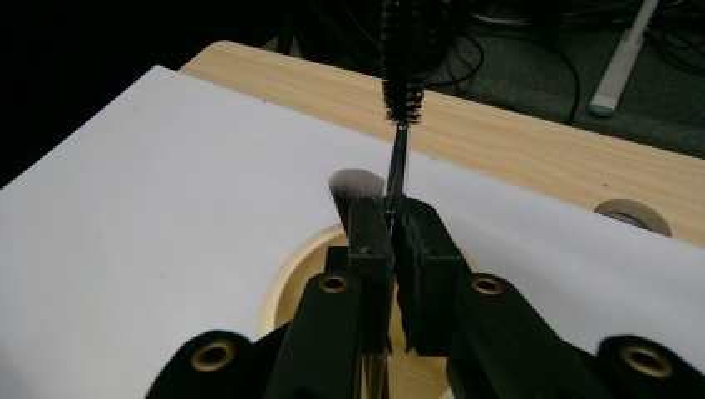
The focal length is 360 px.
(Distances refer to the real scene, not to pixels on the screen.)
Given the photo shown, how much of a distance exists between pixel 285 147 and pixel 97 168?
0.212m

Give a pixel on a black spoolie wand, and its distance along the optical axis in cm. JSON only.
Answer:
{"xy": [403, 50], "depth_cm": 8.5}

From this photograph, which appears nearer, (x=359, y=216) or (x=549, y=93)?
(x=359, y=216)

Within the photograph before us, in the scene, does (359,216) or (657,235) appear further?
(657,235)

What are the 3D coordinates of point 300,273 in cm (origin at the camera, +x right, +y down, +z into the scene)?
(-2.4, 3.4, 16.6)

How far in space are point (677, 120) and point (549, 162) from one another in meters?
1.158

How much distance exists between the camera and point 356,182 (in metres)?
0.137

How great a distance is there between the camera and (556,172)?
301 mm

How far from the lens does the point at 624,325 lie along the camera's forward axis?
0.679 feet

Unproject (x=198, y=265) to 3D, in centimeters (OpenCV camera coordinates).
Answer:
(-12.3, 5.3, 29.0)

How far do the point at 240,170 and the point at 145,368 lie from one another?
17.5cm

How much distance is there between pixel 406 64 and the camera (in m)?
0.087

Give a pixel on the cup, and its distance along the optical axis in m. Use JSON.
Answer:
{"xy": [286, 278], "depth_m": 0.159}

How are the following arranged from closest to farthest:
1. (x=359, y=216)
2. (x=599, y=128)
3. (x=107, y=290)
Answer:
(x=359, y=216)
(x=107, y=290)
(x=599, y=128)

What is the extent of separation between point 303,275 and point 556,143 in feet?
0.868

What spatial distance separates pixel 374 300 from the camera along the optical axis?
0.078 metres

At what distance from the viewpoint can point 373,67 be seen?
4.497ft

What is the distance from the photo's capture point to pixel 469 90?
1.348 meters

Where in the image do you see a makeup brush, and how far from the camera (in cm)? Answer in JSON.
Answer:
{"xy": [353, 183], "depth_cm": 13.7}

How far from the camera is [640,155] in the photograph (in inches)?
11.59
